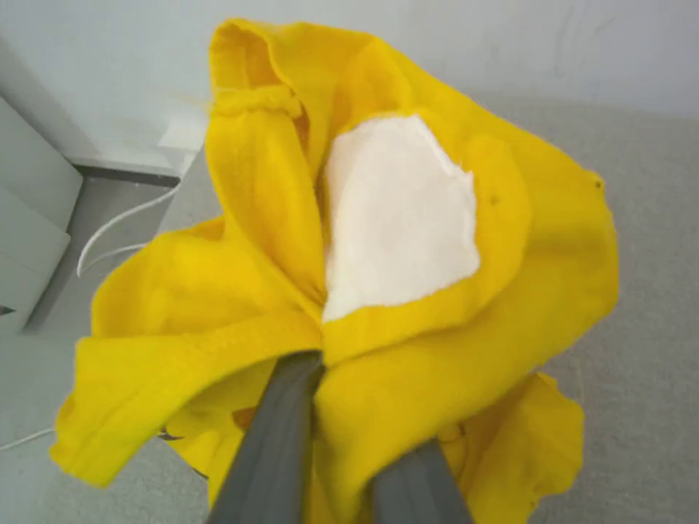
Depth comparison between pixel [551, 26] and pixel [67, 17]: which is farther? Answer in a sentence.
As for pixel [551, 26] and pixel [67, 17], the farther away is pixel [67, 17].
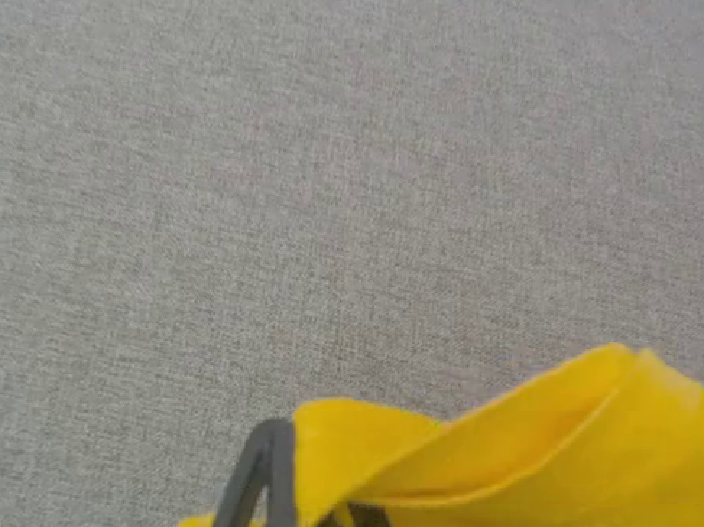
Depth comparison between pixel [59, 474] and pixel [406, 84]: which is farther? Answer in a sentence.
As for pixel [59, 474] and pixel [406, 84], the farther away is pixel [406, 84].
